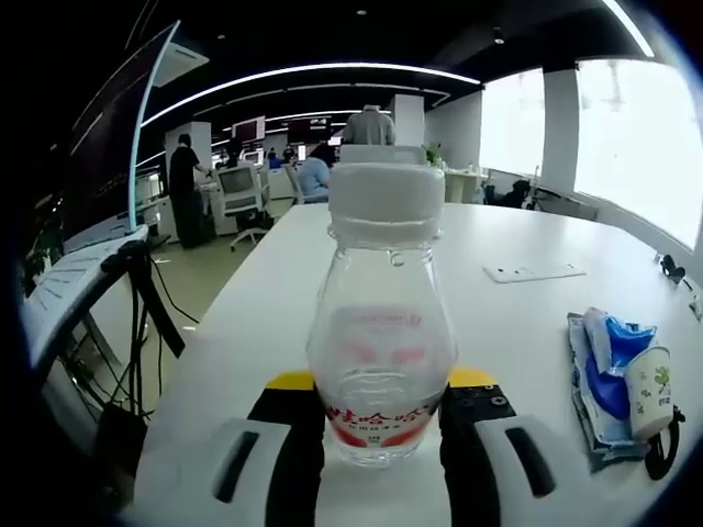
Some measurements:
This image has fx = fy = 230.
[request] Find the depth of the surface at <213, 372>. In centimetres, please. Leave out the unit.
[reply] 18.1
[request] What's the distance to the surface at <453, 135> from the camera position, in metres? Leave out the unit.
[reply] 4.403
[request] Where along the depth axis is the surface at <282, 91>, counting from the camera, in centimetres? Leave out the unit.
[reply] 355.0
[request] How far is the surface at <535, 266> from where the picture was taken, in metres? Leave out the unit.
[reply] 0.397
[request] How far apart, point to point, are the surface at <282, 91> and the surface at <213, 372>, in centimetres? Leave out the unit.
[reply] 543.4
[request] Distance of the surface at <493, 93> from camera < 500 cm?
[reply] yep
